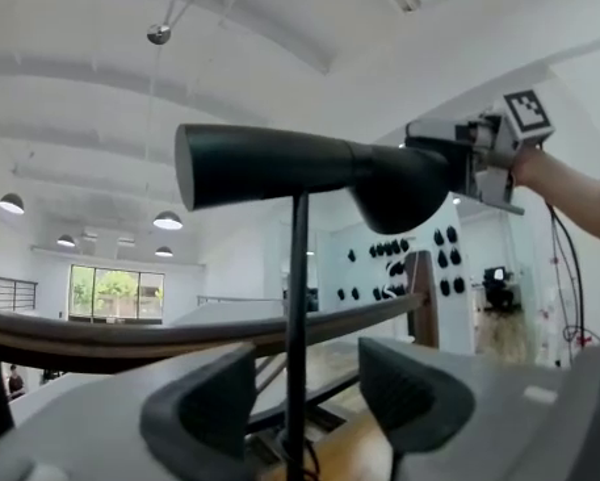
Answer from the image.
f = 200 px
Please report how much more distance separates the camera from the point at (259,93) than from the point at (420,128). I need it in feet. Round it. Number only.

8

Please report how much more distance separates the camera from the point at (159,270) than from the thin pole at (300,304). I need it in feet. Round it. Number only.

20

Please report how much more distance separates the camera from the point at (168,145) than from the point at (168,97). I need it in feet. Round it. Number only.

4

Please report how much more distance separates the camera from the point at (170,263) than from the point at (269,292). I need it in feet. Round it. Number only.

9

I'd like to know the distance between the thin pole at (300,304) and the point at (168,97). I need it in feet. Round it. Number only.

13

